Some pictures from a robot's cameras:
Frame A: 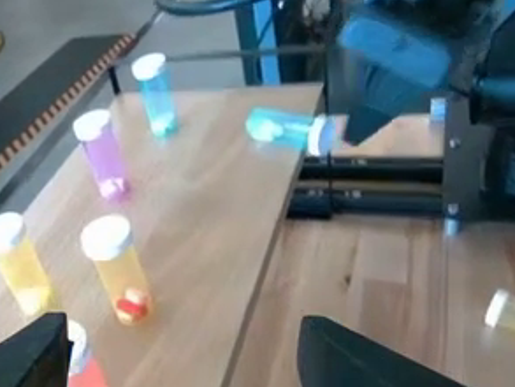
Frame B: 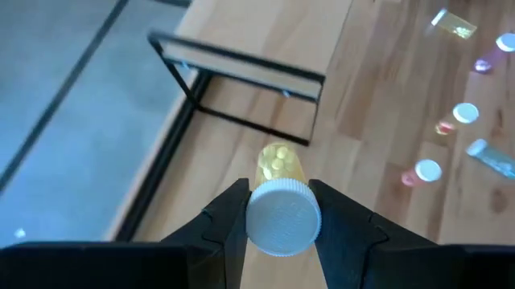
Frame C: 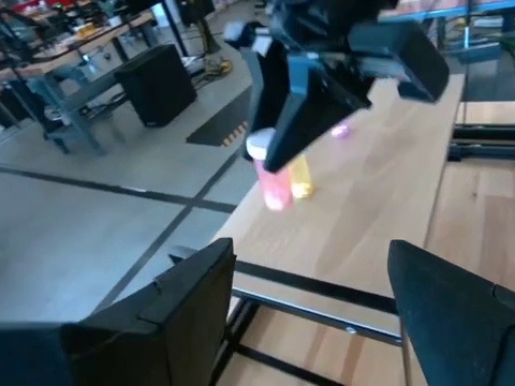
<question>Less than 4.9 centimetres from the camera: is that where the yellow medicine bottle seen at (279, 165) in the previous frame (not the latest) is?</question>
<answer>no</answer>
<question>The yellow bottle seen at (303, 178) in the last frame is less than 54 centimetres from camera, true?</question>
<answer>yes</answer>
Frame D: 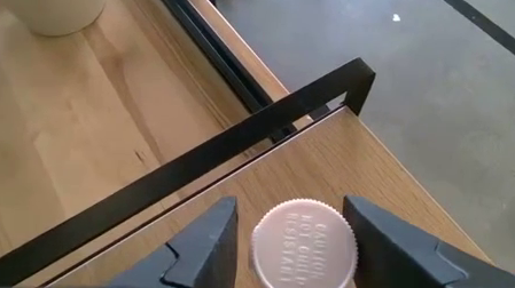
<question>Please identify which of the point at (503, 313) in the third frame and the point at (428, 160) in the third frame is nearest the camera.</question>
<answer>The point at (503, 313) in the third frame is the nearer one.</answer>
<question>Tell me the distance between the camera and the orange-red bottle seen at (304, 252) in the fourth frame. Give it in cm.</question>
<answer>Depth: 8.7 centimetres.</answer>
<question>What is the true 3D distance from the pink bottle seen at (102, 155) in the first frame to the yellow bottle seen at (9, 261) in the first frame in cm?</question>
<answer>The distance is about 11.9 centimetres.</answer>
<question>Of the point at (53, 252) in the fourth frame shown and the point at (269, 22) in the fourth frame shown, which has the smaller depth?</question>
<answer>Should be the point at (53, 252) in the fourth frame shown.</answer>
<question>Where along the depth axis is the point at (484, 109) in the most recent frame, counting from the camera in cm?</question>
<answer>The point at (484, 109) in the most recent frame sits about 135.3 centimetres away.</answer>
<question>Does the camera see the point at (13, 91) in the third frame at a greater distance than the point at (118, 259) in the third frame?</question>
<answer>yes</answer>
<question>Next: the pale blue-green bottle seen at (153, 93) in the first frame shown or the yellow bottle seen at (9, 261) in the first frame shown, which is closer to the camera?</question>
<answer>The yellow bottle is closer to the camera.</answer>
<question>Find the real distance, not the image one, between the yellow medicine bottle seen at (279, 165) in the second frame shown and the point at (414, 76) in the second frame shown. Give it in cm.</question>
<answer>They're about 42.8 centimetres apart.</answer>
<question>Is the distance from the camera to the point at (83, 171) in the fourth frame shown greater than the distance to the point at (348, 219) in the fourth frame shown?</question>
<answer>yes</answer>
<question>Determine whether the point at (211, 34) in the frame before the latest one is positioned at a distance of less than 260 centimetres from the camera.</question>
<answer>no</answer>
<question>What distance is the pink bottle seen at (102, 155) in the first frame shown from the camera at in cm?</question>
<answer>The camera is 39.9 centimetres from the pink bottle seen at (102, 155) in the first frame shown.</answer>
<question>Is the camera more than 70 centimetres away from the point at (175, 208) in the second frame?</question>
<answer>no</answer>
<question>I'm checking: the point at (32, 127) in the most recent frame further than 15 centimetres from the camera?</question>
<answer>yes</answer>
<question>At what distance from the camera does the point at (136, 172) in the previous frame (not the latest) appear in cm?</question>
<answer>The depth is 282.9 centimetres.</answer>
